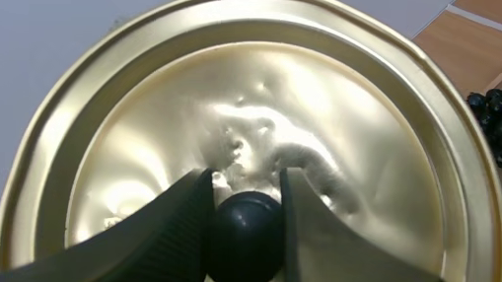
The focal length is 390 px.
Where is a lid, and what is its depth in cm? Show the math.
Location: (247, 83)
Edges: (33, 118), (494, 167)
Size in the image = √((494 − 33)² + (167 − 118)²) = 464 px
Actual size ≈ 15.8 cm
Distance = focal length × actual size ÷ size in the image = 390 × 15.8 ÷ 464 = 13.3 cm
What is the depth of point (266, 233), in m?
0.11
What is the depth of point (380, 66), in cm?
13.7
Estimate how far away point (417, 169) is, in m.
0.14
